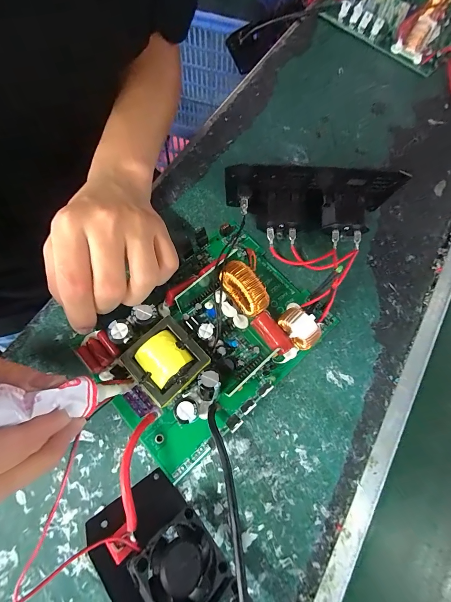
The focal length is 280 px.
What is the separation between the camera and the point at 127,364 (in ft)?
0.62

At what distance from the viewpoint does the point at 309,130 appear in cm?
30.3

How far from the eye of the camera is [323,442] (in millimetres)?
203

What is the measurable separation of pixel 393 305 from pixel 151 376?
0.667 ft

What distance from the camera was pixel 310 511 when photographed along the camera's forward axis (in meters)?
0.19

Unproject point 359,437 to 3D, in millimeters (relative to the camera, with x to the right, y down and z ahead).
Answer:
(98, 99, 206)

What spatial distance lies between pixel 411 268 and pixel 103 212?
0.840 ft

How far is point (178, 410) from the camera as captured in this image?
0.598 feet

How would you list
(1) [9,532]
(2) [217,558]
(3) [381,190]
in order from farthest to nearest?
(3) [381,190] → (1) [9,532] → (2) [217,558]

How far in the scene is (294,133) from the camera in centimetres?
30.1

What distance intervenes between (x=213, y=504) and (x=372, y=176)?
0.876 feet

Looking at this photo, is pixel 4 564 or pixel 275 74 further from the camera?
pixel 275 74

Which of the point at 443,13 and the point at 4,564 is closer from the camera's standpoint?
the point at 4,564

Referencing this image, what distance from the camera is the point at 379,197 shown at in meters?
0.23

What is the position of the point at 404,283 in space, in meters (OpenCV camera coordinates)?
(0.157, -0.015, 0.248)

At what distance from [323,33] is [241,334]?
40.4 centimetres

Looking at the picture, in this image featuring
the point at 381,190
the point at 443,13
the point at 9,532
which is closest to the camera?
the point at 9,532

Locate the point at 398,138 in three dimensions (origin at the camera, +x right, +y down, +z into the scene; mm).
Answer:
(186, -174, 305)

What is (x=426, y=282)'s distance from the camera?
0.821 feet

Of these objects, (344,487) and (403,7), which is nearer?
(344,487)

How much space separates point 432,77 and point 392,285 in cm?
28.3

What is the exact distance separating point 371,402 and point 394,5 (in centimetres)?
44.0

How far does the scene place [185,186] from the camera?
0.27 meters
